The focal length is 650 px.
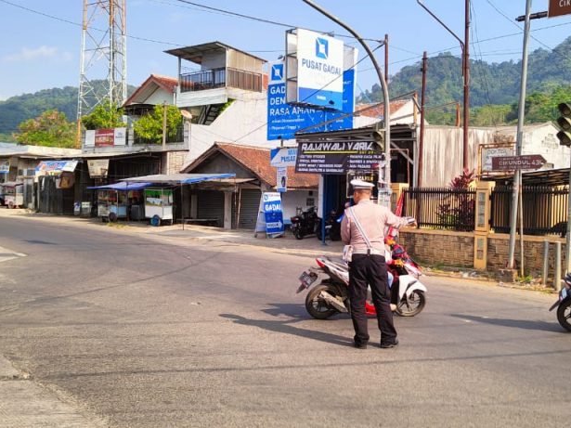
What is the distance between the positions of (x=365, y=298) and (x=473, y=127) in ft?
59.6

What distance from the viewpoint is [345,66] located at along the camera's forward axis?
26.4 m

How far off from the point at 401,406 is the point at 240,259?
491 inches

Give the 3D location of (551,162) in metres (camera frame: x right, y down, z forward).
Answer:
(11.85, -2.31, 28.67)

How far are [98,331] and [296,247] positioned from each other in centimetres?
1478

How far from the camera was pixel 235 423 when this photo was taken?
14.9ft

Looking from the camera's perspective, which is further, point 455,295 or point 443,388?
point 455,295

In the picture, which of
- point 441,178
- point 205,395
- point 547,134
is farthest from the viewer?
point 547,134

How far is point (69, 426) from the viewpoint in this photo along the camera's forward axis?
4.47 m

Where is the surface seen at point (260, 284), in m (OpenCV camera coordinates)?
(-0.47, 1.32, 12.13)

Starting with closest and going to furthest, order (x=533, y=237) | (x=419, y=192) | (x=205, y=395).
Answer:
(x=205, y=395)
(x=533, y=237)
(x=419, y=192)

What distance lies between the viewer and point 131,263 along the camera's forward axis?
15.3 metres

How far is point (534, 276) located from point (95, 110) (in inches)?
1681

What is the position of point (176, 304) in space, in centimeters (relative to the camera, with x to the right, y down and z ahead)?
(-162, 134, 969)

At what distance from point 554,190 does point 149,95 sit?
37476 millimetres

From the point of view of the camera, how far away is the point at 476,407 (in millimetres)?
5033

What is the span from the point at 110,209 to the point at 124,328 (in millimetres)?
27736

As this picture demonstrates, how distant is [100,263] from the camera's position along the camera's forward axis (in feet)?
49.7

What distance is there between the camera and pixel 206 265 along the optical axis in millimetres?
15303

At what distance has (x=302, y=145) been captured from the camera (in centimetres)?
2427

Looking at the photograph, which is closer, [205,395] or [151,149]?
[205,395]

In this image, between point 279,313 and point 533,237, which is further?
point 533,237

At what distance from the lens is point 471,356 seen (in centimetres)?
676
